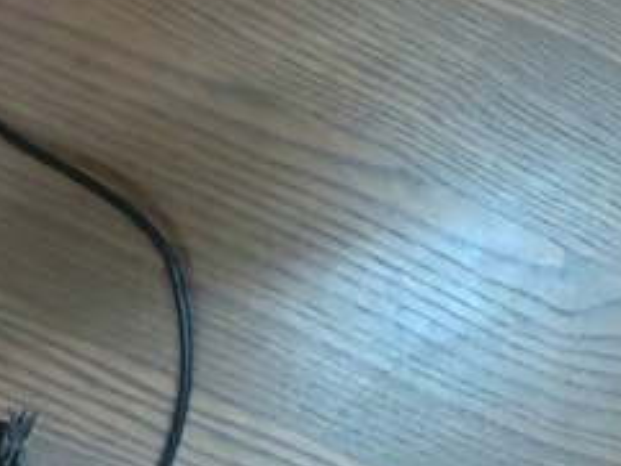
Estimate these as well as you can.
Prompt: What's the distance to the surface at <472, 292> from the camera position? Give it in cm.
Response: 36.5 cm

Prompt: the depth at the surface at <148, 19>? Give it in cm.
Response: 35.5 cm

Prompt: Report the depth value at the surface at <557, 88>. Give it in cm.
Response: 36.1 cm

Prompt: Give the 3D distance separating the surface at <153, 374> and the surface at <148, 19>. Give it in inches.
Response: 5.8 in

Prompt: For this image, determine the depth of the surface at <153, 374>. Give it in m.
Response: 0.364 m

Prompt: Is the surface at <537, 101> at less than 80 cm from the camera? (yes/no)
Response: Yes

